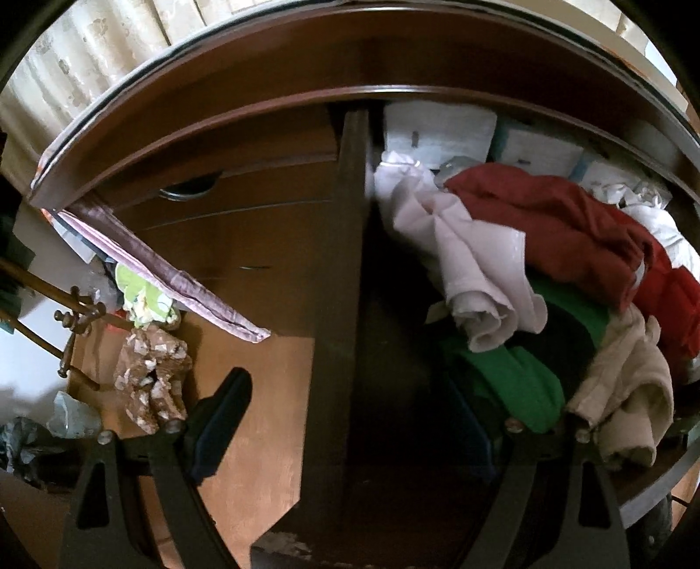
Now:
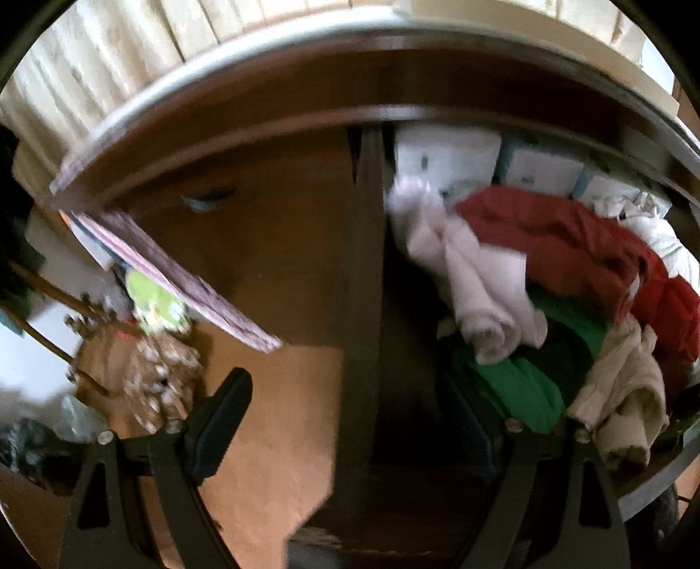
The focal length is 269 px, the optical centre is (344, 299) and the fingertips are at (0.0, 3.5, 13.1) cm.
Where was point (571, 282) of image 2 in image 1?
[571, 265]
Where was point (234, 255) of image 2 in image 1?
[218, 247]
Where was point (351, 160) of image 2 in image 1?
[335, 141]
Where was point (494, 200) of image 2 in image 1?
[488, 176]
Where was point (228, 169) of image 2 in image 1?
[209, 155]
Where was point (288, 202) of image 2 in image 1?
[272, 191]
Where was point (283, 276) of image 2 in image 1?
[268, 267]
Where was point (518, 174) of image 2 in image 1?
[514, 155]
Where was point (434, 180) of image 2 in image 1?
[424, 158]
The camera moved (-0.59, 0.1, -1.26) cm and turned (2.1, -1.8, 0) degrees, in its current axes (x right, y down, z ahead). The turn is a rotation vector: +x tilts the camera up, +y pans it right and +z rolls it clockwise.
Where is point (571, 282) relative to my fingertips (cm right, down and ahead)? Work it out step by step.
Match in image 1: (571, 265)
Lens distortion: too large to triangulate
Depth ≈ 10.9 cm
Right of the camera ≈ 12.6 cm
Down from the camera ≈ -1.0 cm
Offset = (right, down, depth) − fingertips = (12.6, -1.0, 10.9) − (0.0, 3.5, 13.1) = (12.6, -4.5, -2.2) cm
Is that point where the fingertips would close? no
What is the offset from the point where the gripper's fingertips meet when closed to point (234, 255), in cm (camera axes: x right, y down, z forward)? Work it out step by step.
Match in image 1: (218, 247)
Lens distortion: small
Without the rotation = (218, 247) rotated by (-2.1, 1.8, 0) degrees = (229, 258)
Parallax in x = 229 − 234 = -5 px, too small to triangulate
Depth ≈ 33.2 cm
Right of the camera ≈ -14.6 cm
Down from the camera ≈ -5.9 cm
Offset = (right, down, depth) − fingertips = (-14.6, -5.9, 33.2) − (0.0, 3.5, 13.1) = (-14.6, -9.4, 20.1) cm
Is that point where the fingertips would close? no
